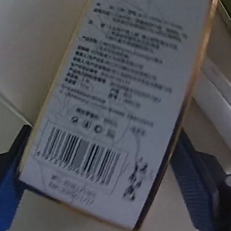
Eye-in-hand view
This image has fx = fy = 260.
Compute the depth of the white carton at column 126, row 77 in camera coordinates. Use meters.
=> 0.082 meters
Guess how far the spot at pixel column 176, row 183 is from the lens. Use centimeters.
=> 11.8 centimeters
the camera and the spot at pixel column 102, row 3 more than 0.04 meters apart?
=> yep
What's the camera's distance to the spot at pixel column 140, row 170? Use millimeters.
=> 81 millimeters
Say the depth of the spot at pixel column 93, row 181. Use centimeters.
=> 8.2 centimeters
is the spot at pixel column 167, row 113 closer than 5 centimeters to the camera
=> nope
